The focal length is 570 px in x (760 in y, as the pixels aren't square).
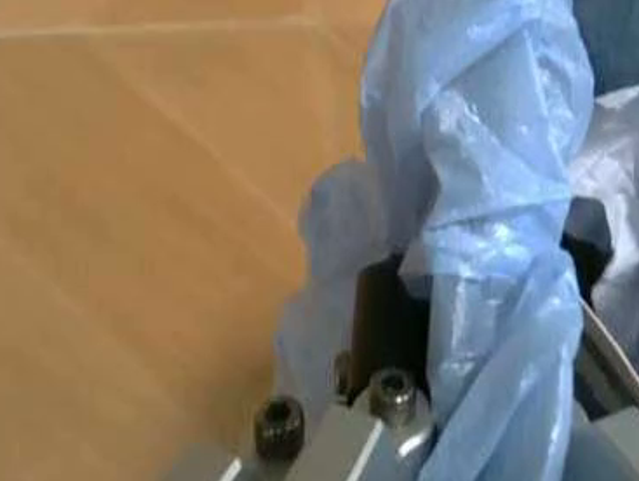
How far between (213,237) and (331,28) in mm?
198

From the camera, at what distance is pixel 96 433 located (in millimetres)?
424

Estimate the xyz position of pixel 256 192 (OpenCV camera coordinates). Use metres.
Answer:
(-0.051, -0.030, 0.494)

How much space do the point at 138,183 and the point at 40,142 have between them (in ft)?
0.267

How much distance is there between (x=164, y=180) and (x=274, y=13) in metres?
0.166

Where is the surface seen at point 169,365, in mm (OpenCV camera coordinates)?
(-110, 70, 442)

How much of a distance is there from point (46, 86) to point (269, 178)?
194 millimetres

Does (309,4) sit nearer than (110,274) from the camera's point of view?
No

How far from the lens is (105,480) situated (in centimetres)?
41.4

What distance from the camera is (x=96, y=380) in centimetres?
43.5

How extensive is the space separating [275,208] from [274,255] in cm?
3.3

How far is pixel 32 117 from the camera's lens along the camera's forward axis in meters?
0.500

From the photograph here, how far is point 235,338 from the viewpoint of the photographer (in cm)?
45.2

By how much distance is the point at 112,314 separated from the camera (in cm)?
45.2

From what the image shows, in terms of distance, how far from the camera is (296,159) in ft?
1.668

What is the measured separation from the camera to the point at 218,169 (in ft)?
1.635

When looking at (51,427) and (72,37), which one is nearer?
(51,427)

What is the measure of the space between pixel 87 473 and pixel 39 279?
4.63 inches

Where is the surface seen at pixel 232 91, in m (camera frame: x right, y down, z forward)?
(-0.075, -0.100, 0.525)

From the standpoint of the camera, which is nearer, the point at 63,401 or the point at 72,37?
the point at 63,401

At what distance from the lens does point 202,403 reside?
0.435 m
